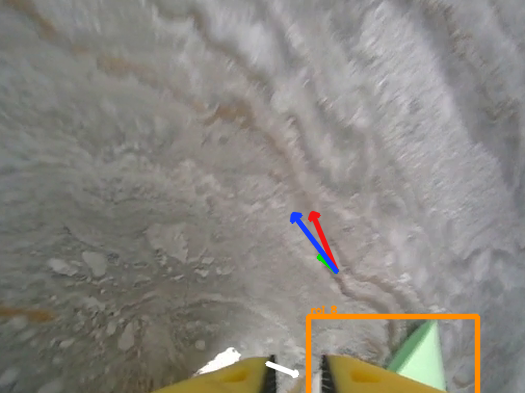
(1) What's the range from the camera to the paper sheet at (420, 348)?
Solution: 162 millimetres.
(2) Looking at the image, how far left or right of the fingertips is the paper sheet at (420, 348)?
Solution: Right 49 millimetres.
